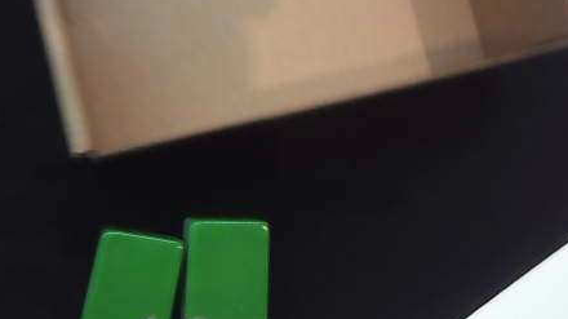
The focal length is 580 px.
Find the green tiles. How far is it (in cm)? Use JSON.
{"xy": [225, 274], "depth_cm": 22.9}
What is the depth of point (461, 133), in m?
0.279
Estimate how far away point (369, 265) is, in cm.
26.3
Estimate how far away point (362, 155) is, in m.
0.269
